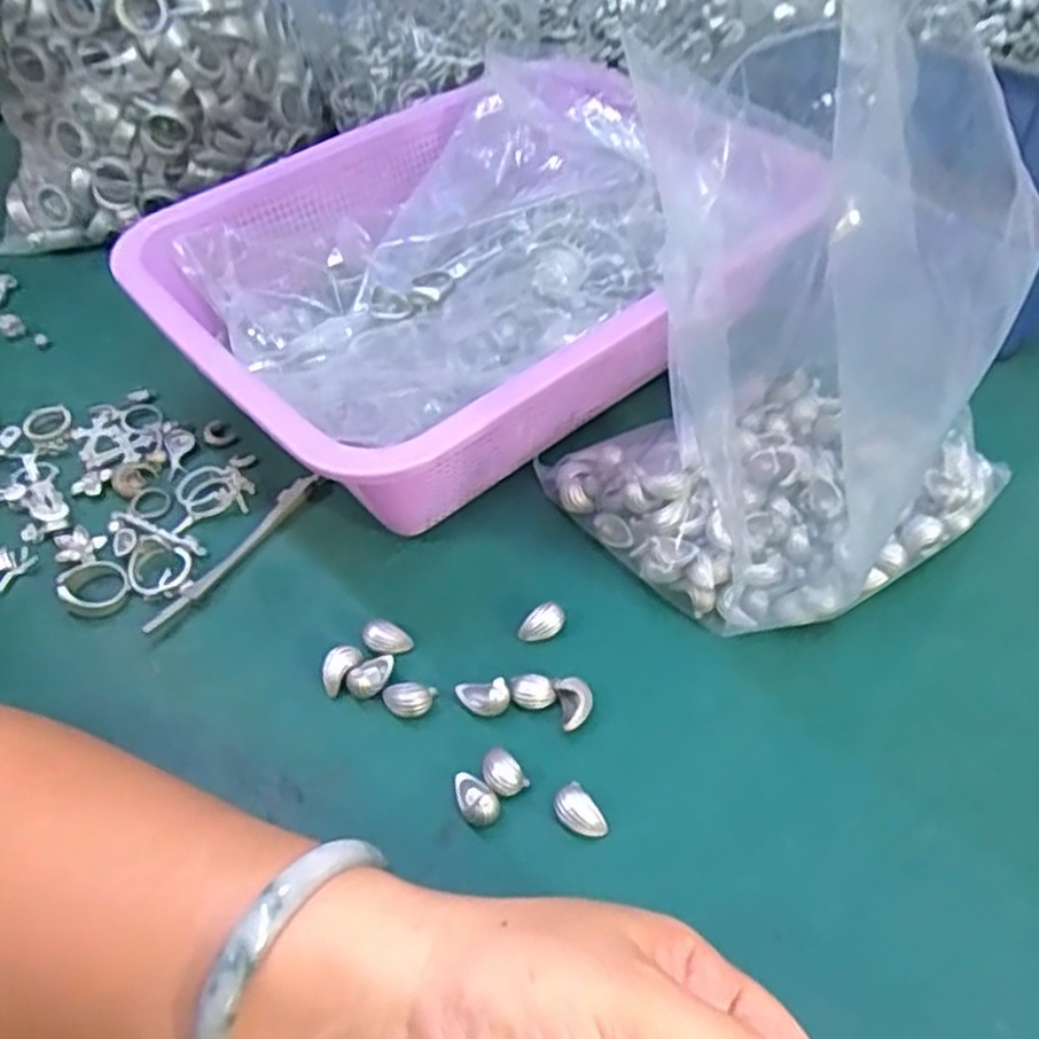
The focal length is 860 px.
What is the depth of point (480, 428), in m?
0.38
